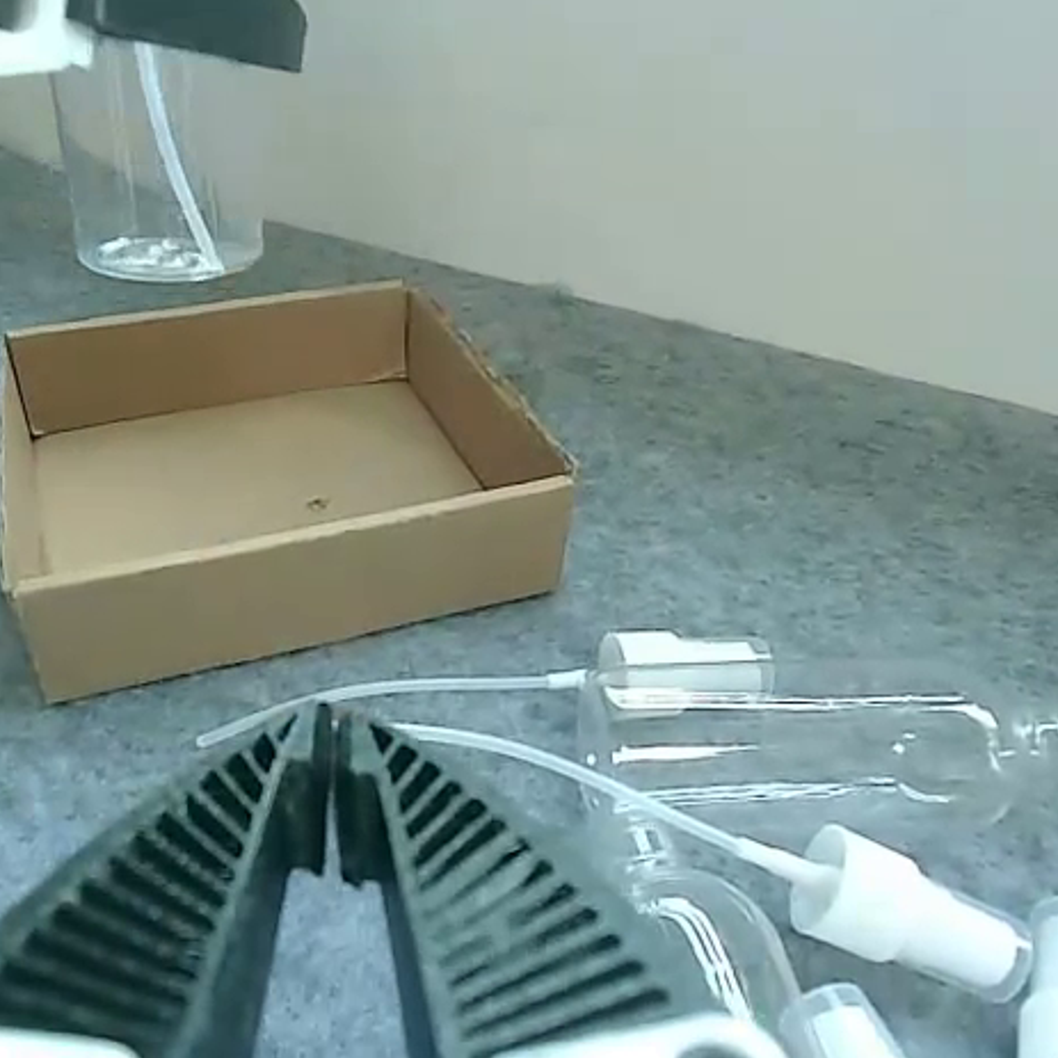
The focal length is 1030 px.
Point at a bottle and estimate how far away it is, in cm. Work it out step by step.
Location: (764, 746)
Opposite edges: (580, 713), (1043, 783)
Span in the image = √((1043 − 580)² + (783 − 713)²) = 468 px
Real span ≈ 11.4 cm
Depth = focal length × real span / span in the image = 1030 × 11.4 / 468 = 25.1 cm
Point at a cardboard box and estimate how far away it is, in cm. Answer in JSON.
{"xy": [257, 478], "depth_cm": 36.5}
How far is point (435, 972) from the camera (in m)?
0.086
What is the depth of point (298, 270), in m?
0.518
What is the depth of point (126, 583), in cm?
25.9
